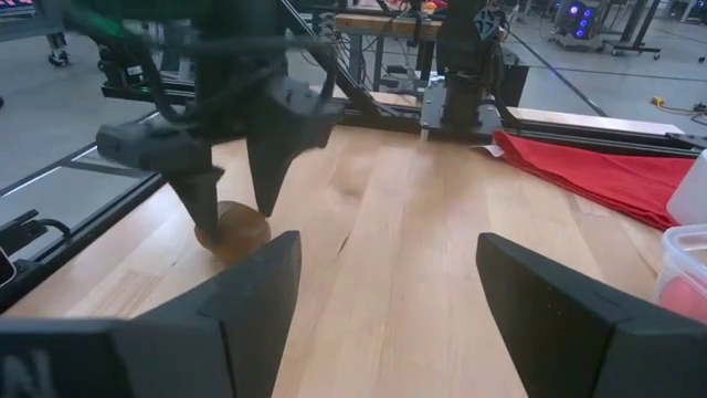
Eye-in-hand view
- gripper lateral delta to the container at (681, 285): 23 centimetres right
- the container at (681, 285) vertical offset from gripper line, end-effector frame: 10 centimetres down
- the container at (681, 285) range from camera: 26 centimetres
